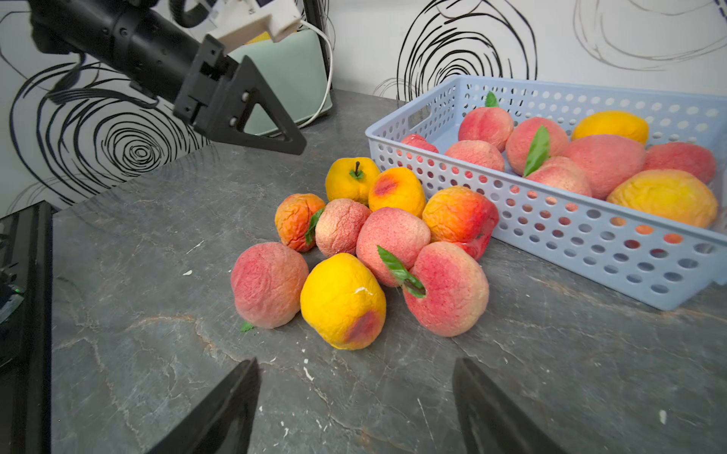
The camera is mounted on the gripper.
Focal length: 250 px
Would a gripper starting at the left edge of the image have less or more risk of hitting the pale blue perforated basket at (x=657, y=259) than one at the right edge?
less

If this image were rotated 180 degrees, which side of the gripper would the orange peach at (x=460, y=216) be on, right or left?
left

